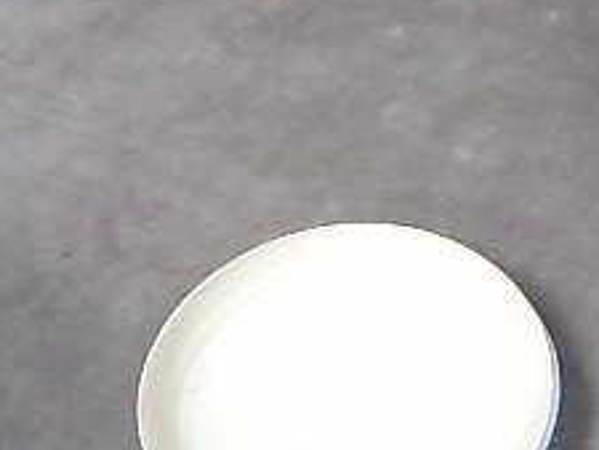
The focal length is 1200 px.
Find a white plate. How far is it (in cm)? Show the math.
Pixel: (350, 390)
Endpoints: (139, 400), (557, 400)
Size in pixels = 557 - 139 = 418 px
Physical size ≈ 20.6 cm
Depth = focal length * physical size / size in pixels = 1200 * 20.6 / 418 = 59.1 cm
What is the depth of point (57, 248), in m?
0.736
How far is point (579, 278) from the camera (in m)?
0.619
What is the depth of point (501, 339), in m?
0.586
